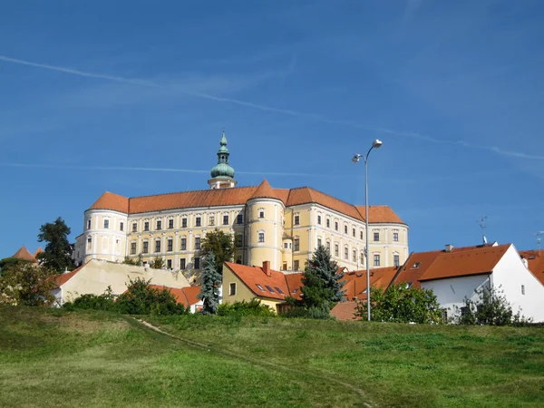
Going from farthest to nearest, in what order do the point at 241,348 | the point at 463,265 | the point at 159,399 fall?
the point at 463,265
the point at 241,348
the point at 159,399

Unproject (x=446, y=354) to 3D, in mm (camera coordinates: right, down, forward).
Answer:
(6722, 5814, 31844)

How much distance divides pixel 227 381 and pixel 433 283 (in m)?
44.6

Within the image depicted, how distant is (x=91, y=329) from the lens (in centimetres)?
3862

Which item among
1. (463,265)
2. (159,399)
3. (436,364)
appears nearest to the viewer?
(159,399)

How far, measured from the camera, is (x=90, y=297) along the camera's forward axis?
6662 cm

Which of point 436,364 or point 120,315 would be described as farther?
point 120,315

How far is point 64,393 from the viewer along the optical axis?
2480cm

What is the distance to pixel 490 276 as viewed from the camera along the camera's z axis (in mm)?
64812

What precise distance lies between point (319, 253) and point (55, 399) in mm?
53913

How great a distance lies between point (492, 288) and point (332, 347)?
2835 centimetres

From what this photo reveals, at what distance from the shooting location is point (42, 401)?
23.5 metres

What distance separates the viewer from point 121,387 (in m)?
25.5

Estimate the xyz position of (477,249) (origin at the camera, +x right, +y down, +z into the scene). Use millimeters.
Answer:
(17464, 3894, 70312)

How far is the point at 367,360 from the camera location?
102 ft

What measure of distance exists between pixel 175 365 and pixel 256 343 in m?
7.48

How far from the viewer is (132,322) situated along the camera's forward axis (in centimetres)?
4228

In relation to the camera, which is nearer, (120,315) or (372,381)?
(372,381)

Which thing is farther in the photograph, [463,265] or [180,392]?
[463,265]

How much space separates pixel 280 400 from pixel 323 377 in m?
4.22

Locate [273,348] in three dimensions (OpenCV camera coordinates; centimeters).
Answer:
(6, 612, 3497)

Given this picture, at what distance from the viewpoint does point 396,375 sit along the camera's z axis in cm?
2758

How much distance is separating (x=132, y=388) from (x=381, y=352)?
11482 millimetres
